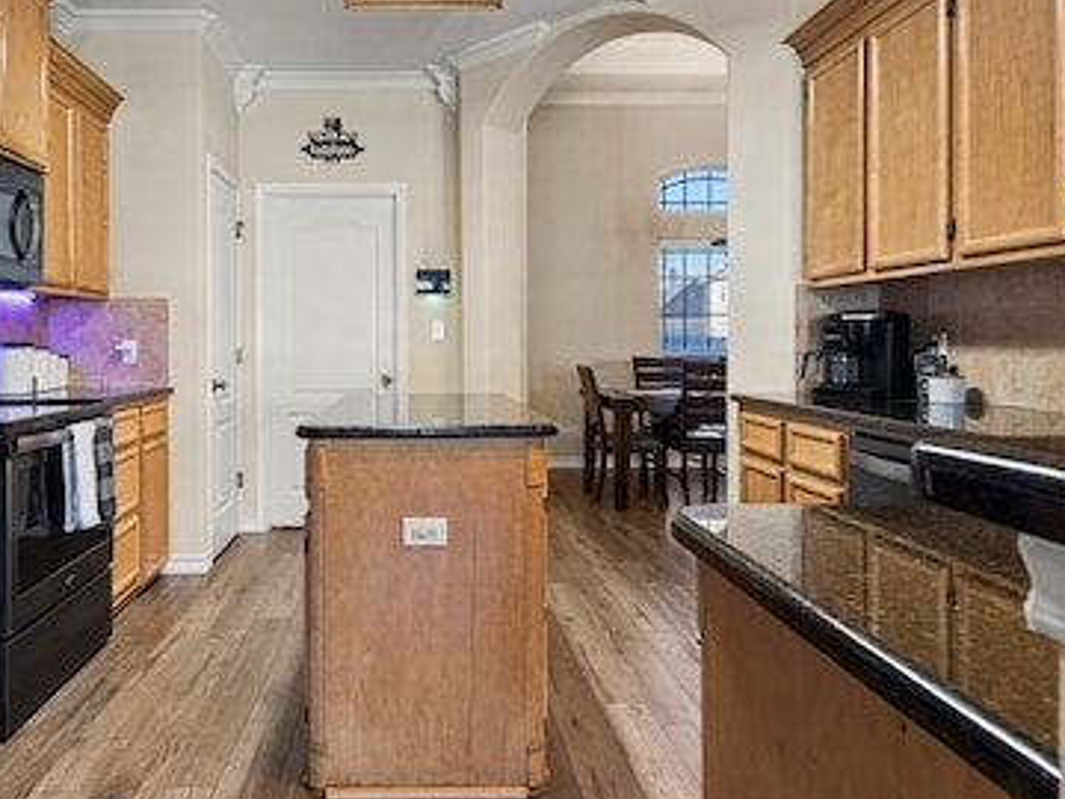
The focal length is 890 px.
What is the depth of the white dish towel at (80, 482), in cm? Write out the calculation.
Edges: (79, 422), (84, 529)
True span ≈ 35.6 cm
Span in pixels = √((84 - 79)² + (529 - 422)²) = 107 px
Depth = focal length × true span / span in pixels = 890 × 35.6 / 107 = 296.1 cm
